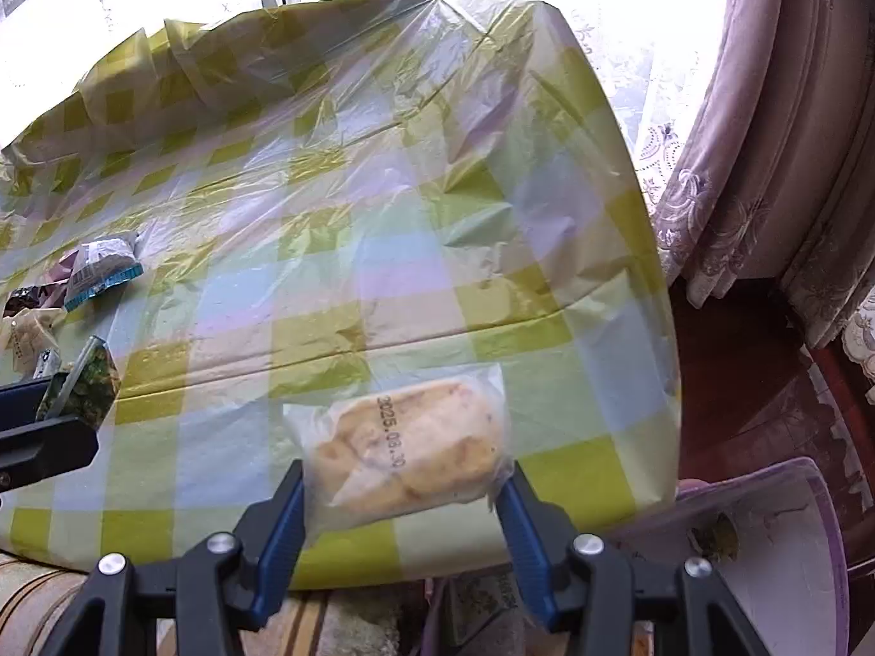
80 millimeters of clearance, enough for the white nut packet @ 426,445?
Yes.
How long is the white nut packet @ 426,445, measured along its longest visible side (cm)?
I make the white nut packet @ 426,445 about 6 centimeters.
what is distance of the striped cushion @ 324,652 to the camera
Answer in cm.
I'd say 13 centimeters.
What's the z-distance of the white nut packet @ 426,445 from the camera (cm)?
It's about 11 centimeters away.
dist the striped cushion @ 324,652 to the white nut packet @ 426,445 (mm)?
109 millimeters or so.
